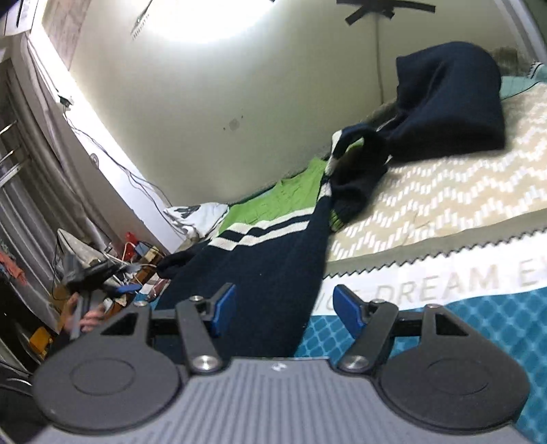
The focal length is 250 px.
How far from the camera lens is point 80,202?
3.301ft

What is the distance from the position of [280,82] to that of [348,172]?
338 millimetres

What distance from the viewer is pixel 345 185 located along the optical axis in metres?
0.282

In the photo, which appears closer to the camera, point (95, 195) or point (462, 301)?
point (462, 301)

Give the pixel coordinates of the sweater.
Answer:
[274,273]

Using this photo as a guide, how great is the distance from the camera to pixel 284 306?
220mm

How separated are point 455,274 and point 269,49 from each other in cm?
54.3

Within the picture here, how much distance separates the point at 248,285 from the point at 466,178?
270mm

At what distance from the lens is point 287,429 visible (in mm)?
35

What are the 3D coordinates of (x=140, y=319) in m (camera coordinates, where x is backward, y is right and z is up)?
(-0.071, -0.048, -0.031)

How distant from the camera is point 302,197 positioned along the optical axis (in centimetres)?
42.4

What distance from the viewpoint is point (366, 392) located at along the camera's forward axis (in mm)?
44

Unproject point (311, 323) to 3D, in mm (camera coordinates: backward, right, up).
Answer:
(-203, 23, -81)

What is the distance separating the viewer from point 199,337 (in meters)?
0.066

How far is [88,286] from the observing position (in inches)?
15.34

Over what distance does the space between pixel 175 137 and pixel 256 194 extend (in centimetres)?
34.3

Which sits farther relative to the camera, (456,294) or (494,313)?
(456,294)

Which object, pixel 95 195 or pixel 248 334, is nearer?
pixel 248 334
